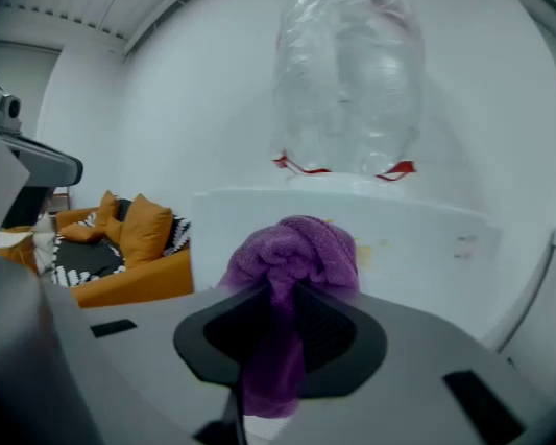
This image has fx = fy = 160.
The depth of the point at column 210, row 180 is 64.8 cm.
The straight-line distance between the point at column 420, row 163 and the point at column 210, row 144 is 79.8 cm.
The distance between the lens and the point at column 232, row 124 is 56.3 cm.
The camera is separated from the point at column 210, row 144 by 62.6 cm.
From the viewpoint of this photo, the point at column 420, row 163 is 33.3 cm away.
